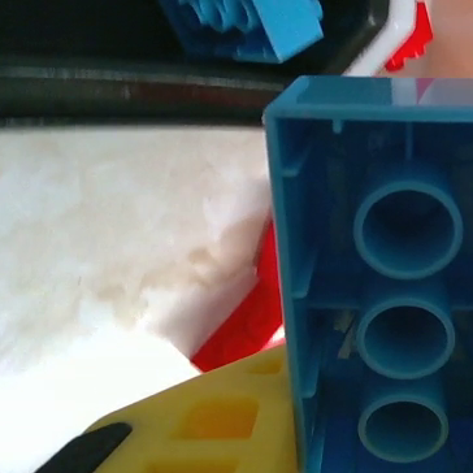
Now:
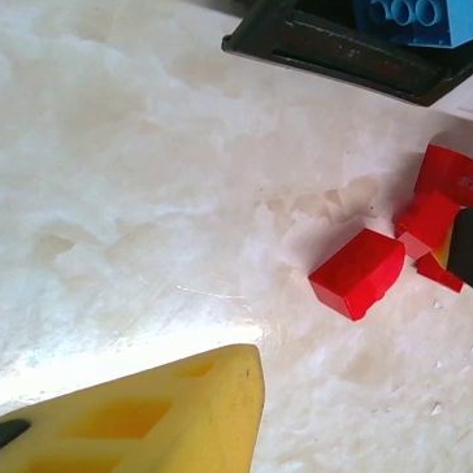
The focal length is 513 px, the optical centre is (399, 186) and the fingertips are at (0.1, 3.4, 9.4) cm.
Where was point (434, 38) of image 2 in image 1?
[257, 48]
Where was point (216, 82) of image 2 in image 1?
out of view
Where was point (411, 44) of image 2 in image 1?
[236, 59]
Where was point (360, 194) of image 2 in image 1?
[244, 241]
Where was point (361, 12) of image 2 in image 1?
[175, 16]
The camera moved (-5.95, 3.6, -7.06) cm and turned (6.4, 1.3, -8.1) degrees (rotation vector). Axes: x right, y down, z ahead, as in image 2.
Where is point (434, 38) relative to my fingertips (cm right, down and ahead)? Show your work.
In image 1: (257, 48)
Lens distortion: small
With the camera's turn undone = (257, 48) rotated by (-6.4, -1.3, 8.1) degrees = (265, 88)
Disparity in x = 265 - 434 = -169 px
Pixels from centre = 265 - 399 = -134 px
Depth = (focal length * move right - pixels from centre * move ahead) / disparity = (513 * (-5.95) - (-134) * (-7.06)) / (-169) = (-3052.35 - 946.04) / (-169) = -3998.39 / (-169) = 23.7 cm
Right of the camera = (x - centre x) * depth / focal length = (434 - 399) * 23.7 / 513 = 1.6 cm
Down from the camera = (y - centre y) * depth / focal length = (38 - 186) * 23.7 / 513 = -6.8 cm
From the fingertips = (right, down, depth) - fingertips = (1.6, -6.8, 23.7) - (0.1, 3.4, 9.4) = (1.5, -10.2, 14.3) cm
Between the fingers? no
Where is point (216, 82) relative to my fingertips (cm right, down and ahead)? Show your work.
In image 1: out of view, so can't triangulate
Depth ≈ 22.2 cm
Right of the camera = (x - centre x) * depth / focal length = (216 - 399) * 22.2 / 513 = -7.9 cm
Down from the camera = (y - centre y) * depth / focal length = (82 - 186) * 22.2 / 513 = -4.5 cm
From the fingertips = (right, down, depth) - fingertips = (-7.9, -4.5, 22.2) - (0.1, 3.4, 9.4) = (-8.0, -7.9, 12.8) cm
Between the fingers? no
